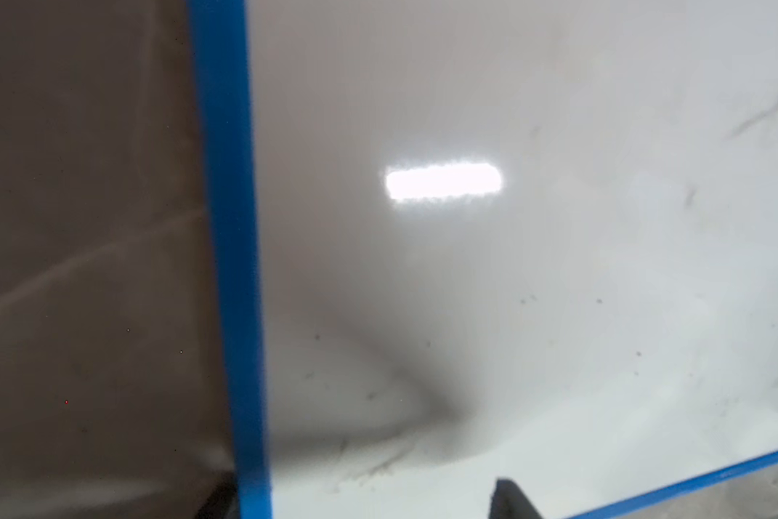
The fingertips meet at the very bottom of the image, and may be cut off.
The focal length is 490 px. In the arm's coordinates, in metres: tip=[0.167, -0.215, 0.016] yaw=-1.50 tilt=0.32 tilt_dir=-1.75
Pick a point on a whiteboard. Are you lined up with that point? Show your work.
Whiteboard: at (638, 78)
Spot straight below the gripper: (361, 481)
Gap right in the picture ≈ 0.037 m
Gap up in the picture ≈ 0.075 m
Picture right, in the arm's axes = (cos(yaw), sin(yaw)) = (cos(-1.50), sin(-1.50)) = (0.071, -0.997)
Picture up, in the arm's axes = (-sin(yaw), cos(yaw)) = (0.997, 0.071)
Move = gap right × picture right + gap up × picture up = 0.037 × (0.071, -0.997) + 0.075 × (0.997, 0.071) = (0.077, -0.032) m
Goal = tip + move = (0.167, -0.215) + (0.077, -0.032) = (0.244, -0.247) m
Distance to move = √(0.077² + (-0.032)²) = 0.083 m
Lined up (within 0.02 m)? 0.083 ≥ 0.02, so no
